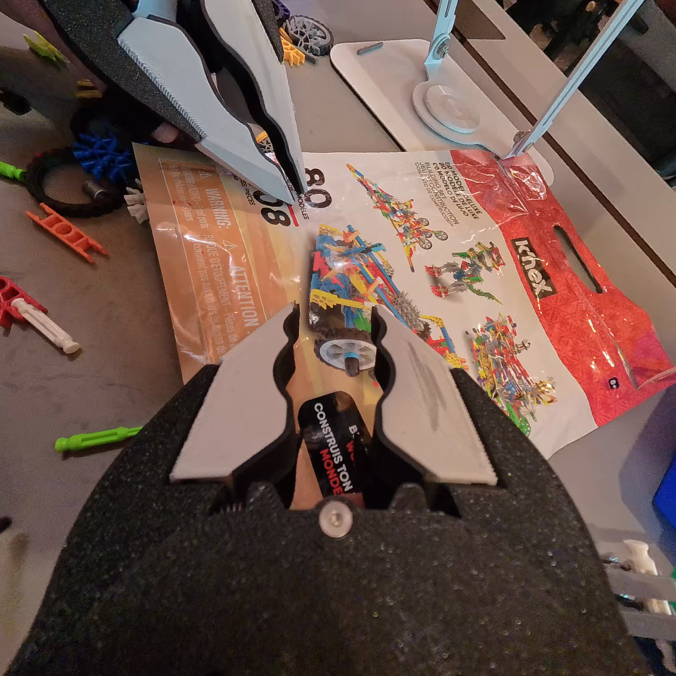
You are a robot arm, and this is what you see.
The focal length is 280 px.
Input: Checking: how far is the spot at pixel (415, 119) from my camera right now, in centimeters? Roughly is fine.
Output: Its depth is about 27 cm.
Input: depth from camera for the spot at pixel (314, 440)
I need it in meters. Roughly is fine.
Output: Approximately 0.14 m.
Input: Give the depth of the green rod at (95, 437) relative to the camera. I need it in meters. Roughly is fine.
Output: Depth: 0.12 m.
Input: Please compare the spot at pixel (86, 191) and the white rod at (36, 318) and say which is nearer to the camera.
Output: Should be the white rod at (36, 318).
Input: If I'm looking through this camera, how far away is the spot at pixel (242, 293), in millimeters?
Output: It's roughly 148 mm from the lens.
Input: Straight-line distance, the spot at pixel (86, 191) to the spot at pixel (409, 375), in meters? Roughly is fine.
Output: The distance is about 0.19 m.
